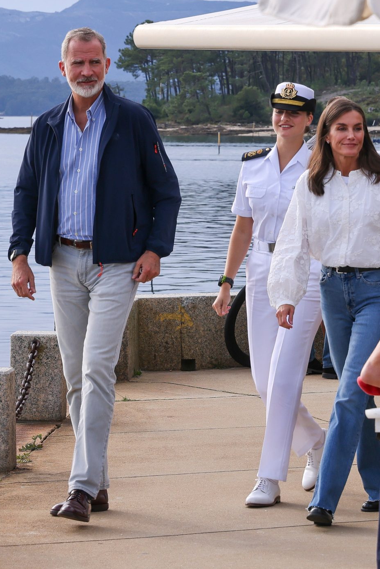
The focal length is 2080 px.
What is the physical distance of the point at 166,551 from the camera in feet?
28.0

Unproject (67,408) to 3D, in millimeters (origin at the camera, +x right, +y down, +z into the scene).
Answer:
(-829, 841, 14052)

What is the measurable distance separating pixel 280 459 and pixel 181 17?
28.9ft

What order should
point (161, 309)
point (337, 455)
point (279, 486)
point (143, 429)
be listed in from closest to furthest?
point (337, 455) → point (279, 486) → point (143, 429) → point (161, 309)

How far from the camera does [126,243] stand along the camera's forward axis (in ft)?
31.0

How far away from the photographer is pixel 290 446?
9.98m

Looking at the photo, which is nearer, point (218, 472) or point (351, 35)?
point (218, 472)

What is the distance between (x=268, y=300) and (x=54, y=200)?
1307mm

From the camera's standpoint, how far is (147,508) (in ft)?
32.2

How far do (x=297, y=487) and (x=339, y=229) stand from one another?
76.8 inches

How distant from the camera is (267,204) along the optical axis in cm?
1039

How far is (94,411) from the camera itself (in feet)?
30.4

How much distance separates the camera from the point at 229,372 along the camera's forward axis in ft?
54.3

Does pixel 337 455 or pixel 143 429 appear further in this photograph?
pixel 143 429

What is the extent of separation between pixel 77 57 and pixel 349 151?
137 centimetres

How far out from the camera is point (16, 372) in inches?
545

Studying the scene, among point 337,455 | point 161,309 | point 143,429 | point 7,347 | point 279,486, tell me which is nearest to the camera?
point 337,455

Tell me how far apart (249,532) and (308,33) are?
6.02 metres

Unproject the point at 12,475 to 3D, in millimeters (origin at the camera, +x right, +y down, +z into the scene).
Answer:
(-949, 1017, 11101)

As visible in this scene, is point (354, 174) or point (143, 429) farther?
point (143, 429)

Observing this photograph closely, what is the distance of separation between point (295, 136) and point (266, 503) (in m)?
1.90

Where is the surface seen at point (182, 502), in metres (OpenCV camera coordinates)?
(-0.04, 1.05, 9.99)

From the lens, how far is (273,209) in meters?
10.4
